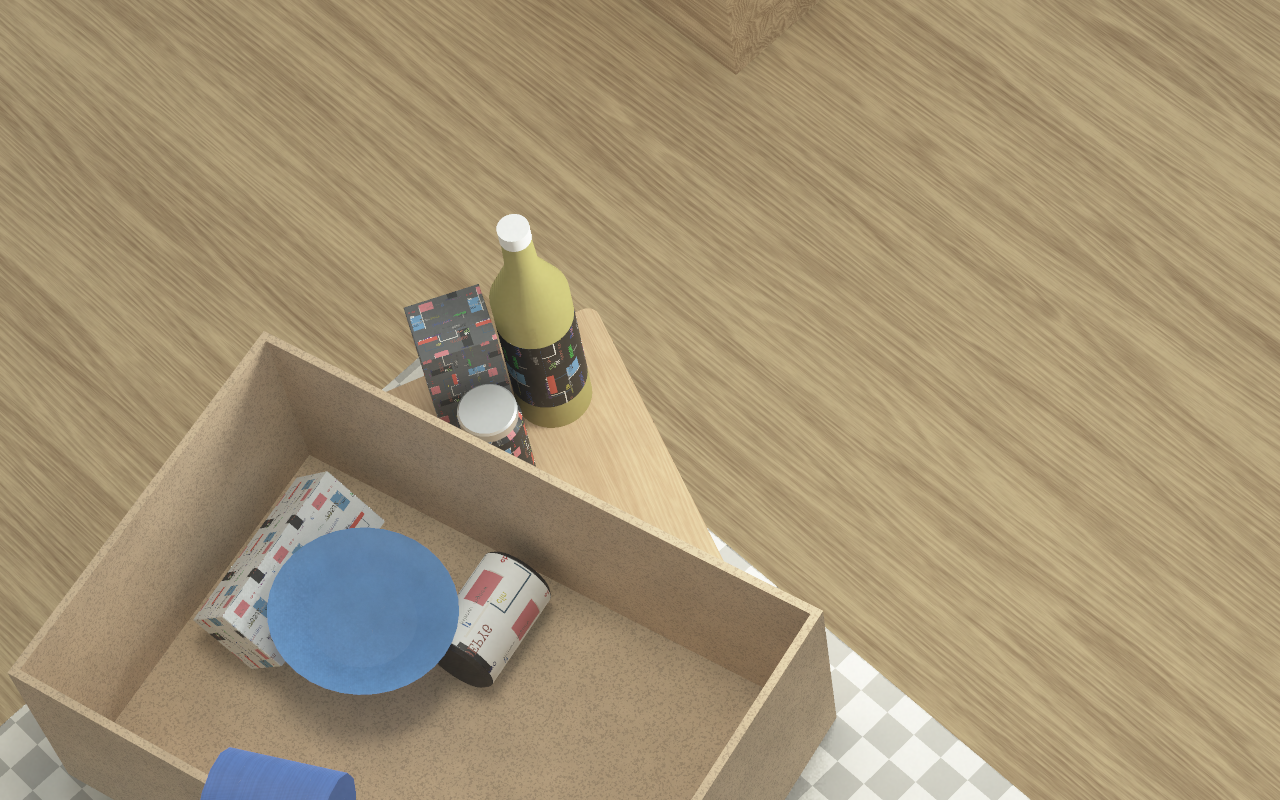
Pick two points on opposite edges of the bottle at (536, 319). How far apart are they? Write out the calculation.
Physical size ≈ 7.5 cm
Opposite edges: (497, 330), (574, 310)
Apparent size = √((574 - 497)² + (330 - 310)²) = 80 px
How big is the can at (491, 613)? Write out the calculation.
Physical size ≈ 12.4 cm
Opposite edges: (451, 674), (525, 564)
Apparent size = √((525 - 451)² + (674 - 564)²) = 133 px
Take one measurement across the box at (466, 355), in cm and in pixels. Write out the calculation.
Physical size ≈ 7.4 cm
Opposite edges: (423, 369), (498, 345)
Apparent size = √((498 - 423)² + (369 - 345)²) = 79 px
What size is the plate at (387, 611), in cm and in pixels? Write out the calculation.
Physical size ≈ 17.6 cm
Opposite edges: (267, 611), (458, 611)
Apparent size = 458 - 267 = 191 px
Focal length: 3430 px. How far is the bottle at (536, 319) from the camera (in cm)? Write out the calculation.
Distance from the camera = focal length · physical size / apparent size = 3430 · 7.5 / 80 = 321.6 cm
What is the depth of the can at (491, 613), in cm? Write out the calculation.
Distance from the camera = focal length · physical size / apparent size = 3430 · 12.4 / 133 = 319.8 cm
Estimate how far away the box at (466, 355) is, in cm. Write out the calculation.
Distance from the camera = focal length · physical size / apparent size = 3430 · 7.4 / 79 = 321.3 cm
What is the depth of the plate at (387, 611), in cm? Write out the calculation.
Distance from the camera = focal length · physical size / apparent size = 3430 · 17.6 / 191 = 316.1 cm
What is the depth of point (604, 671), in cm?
320.5
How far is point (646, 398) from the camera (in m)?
4.21
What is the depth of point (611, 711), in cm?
318.4
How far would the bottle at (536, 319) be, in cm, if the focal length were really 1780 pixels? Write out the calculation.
Distance from the camera = focal length · physical size / apparent size = 1780 · 7.5 / 80 = 166.9 cm
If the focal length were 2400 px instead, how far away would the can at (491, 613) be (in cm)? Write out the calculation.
Distance from the camera = focal length · physical size / apparent size = 2400 · 12.4 / 133 = 223.8 cm
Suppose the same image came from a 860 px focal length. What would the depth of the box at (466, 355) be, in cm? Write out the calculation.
Distance from the camera = focal length · physical size / apparent size = 860 · 7.4 / 79 = 80.6 cm
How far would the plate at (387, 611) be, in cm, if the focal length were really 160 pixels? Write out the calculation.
Distance from the camera = focal length · physical size / apparent size = 160 · 17.6 / 191 = 14.7 cm
